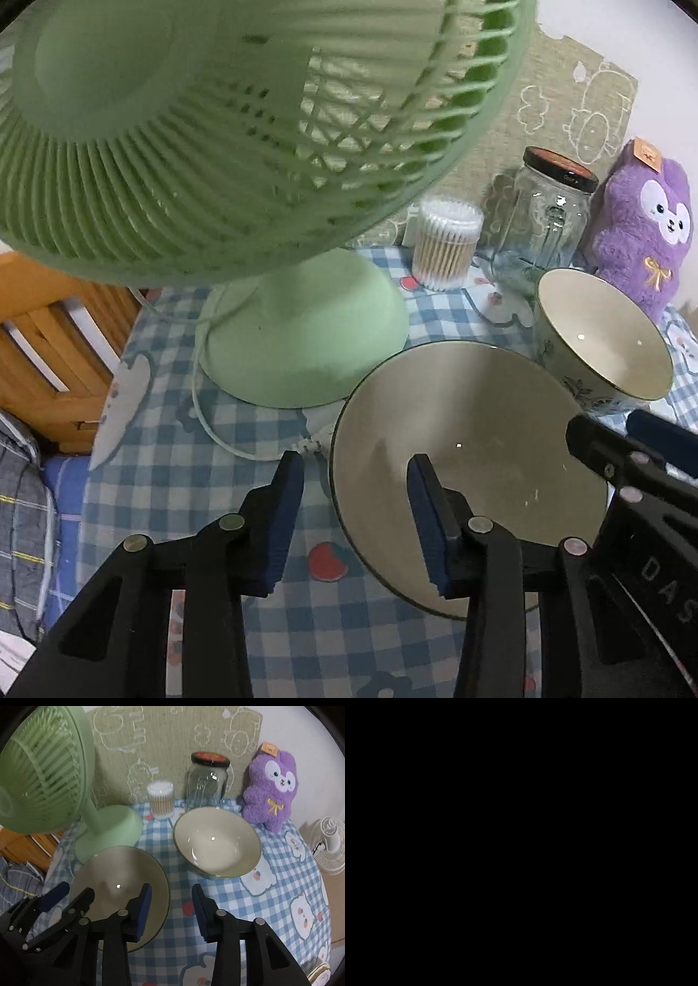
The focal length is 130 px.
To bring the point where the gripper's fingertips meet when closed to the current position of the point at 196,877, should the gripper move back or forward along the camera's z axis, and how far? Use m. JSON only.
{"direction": "forward", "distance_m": 0.079}

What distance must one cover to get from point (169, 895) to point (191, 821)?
0.394ft

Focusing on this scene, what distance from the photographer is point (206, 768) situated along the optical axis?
17.8 centimetres

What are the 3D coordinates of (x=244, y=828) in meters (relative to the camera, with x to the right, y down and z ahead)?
(0.115, -0.040, 0.183)

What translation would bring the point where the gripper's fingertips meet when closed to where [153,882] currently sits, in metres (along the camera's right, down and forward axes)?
(-0.021, -0.004, 0.017)

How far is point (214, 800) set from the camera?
22.7 cm

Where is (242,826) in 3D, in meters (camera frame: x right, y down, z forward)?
(0.112, -0.043, 0.186)

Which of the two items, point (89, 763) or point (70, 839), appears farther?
point (70, 839)

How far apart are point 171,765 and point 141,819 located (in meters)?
0.14

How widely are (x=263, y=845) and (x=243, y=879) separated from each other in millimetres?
98

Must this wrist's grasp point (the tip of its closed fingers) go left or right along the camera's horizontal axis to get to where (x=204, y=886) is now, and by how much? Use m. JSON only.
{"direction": "right", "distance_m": 0.051}

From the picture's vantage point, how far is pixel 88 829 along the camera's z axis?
250 millimetres

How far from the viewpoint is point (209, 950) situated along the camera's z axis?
14.3cm

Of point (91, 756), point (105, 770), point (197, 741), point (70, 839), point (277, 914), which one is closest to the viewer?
point (91, 756)

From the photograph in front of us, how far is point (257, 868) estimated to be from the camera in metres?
0.21

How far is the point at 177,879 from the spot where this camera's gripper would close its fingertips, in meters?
0.08

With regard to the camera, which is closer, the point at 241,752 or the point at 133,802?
the point at 241,752

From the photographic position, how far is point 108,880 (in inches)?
6.43

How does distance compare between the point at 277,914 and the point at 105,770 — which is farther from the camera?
the point at 105,770

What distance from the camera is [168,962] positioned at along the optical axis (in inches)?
5.37

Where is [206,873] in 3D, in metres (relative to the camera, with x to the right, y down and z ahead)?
(0.038, 0.022, 0.141)

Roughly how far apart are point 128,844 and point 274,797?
1.047 feet

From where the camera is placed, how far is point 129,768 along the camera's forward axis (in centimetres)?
24.4

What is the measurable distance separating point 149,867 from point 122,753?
0.25 meters

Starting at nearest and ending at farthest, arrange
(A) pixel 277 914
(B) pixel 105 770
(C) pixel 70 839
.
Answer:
(A) pixel 277 914, (B) pixel 105 770, (C) pixel 70 839

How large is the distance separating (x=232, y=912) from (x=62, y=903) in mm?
303

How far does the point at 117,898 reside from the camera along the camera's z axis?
0.16 meters
